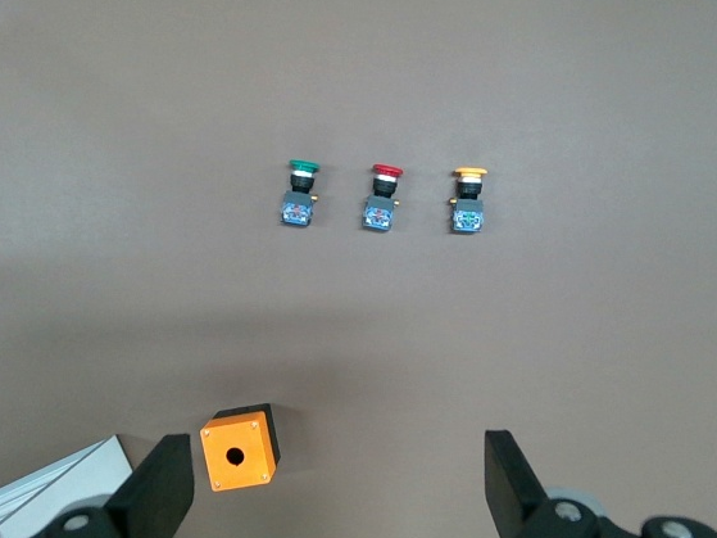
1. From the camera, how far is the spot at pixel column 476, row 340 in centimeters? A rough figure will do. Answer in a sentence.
I'd estimate 63 cm.
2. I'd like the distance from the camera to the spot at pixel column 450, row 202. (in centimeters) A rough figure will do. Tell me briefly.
Depth: 62 cm.
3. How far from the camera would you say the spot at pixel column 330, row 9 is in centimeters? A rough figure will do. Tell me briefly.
Close to 61 cm.
